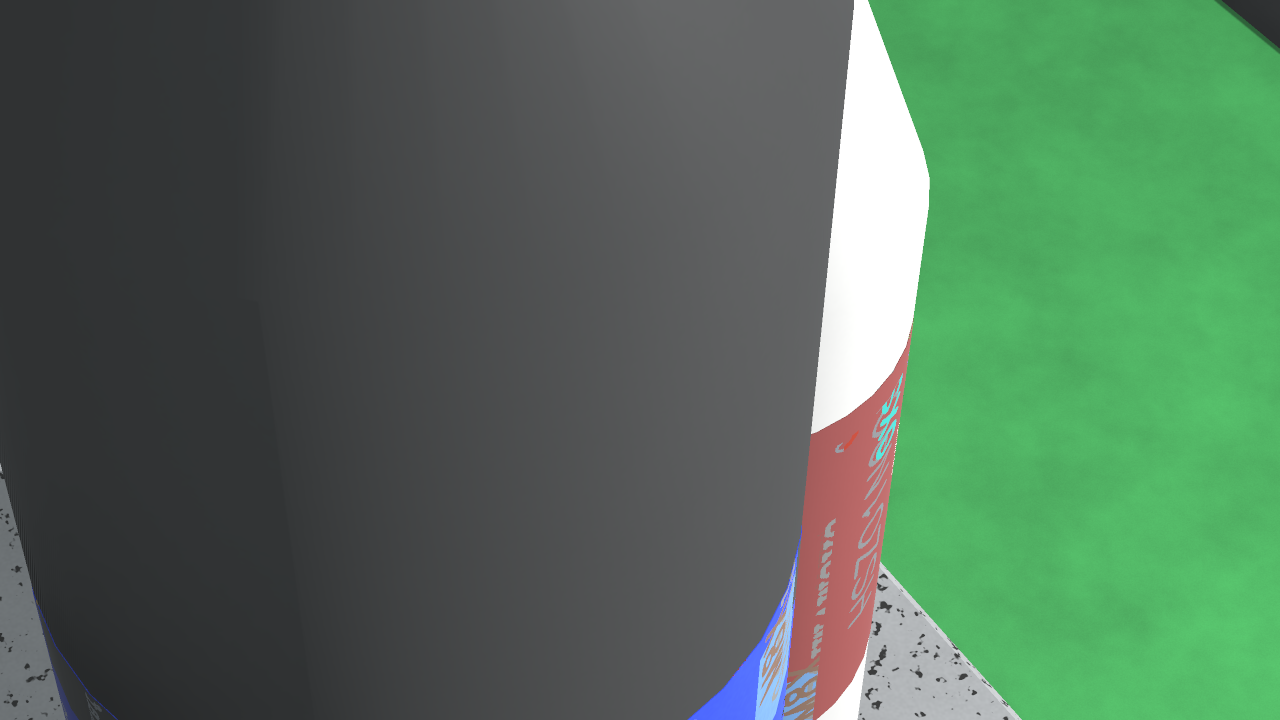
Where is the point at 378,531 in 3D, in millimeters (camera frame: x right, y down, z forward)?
(-23, 15, 237)

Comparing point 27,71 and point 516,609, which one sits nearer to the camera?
point 27,71

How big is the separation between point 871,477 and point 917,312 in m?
1.24

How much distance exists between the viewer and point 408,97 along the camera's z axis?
8.23 inches

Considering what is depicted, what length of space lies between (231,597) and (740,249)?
0.06 m

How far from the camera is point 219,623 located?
25.2 centimetres

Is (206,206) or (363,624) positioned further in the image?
(363,624)

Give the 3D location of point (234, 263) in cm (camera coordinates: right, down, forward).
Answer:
(-3.3, -0.8, 21.4)

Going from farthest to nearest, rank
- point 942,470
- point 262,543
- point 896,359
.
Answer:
point 942,470
point 896,359
point 262,543

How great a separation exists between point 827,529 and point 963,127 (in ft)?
4.48

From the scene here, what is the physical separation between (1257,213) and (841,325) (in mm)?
1380

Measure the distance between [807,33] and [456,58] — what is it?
0.04 meters

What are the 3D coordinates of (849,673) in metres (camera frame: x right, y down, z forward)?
(0.033, 0.050, 0.420)

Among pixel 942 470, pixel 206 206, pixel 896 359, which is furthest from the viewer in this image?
pixel 942 470

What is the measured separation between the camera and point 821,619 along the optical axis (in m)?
0.40

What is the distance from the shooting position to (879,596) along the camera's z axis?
1.591 feet

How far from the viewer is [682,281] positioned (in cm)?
22.7

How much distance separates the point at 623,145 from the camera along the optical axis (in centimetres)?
21.7

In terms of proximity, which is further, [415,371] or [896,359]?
[896,359]

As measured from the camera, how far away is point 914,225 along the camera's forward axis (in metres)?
0.35

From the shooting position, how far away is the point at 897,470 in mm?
1531

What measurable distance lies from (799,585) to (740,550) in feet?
0.39

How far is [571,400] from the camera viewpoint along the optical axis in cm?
23.0
